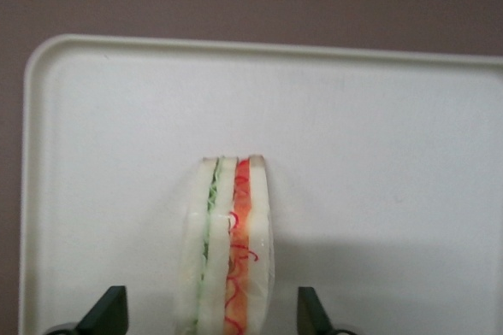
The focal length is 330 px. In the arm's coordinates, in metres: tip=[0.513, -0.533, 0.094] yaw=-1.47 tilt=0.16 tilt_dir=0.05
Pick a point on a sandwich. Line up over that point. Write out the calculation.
Sandwich: pixel (224, 270)
Going straight down, the gripper lands at: (215, 290)
Gap right in the image ~ 0.004 m
Gap up in the image ~ 0.010 m
Image right, in the arm's axes = (cos(yaw), sin(yaw)) = (cos(-1.47), sin(-1.47)) = (0.101, -0.995)
Image up, in the arm's axes = (-sin(yaw), cos(yaw)) = (0.995, 0.101)
Move = gap right * image right + gap up * image up = 0.004 * (0.101, -0.995) + 0.010 * (0.995, 0.101) = (0.010, -0.003) m
Goal = tip + move = (0.513, -0.533) + (0.010, -0.003) = (0.523, -0.536) m
Length of the move = sqrt(0.010**2 + (-0.003)**2) = 0.010 m
Lined up to begin with (within 0.02 m)? 0.010 < 0.02, so yes
